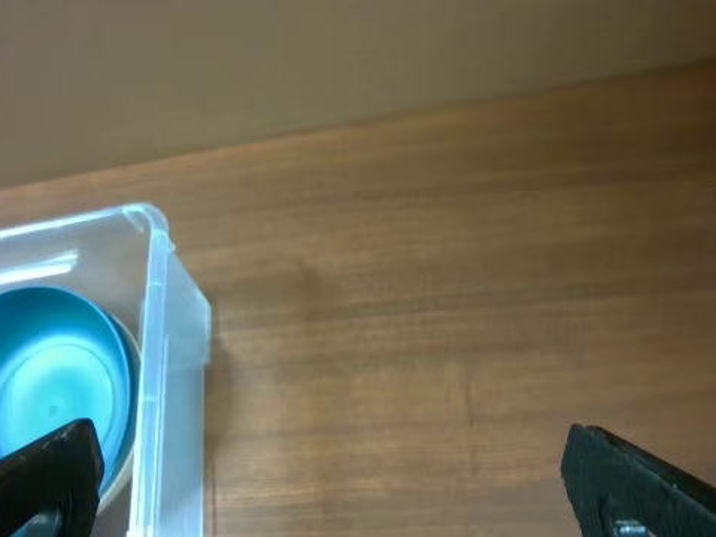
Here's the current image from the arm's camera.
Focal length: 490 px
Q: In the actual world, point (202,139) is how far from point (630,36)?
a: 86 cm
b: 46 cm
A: b
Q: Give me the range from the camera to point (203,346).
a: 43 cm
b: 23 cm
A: a
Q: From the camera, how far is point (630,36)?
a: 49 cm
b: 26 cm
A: a
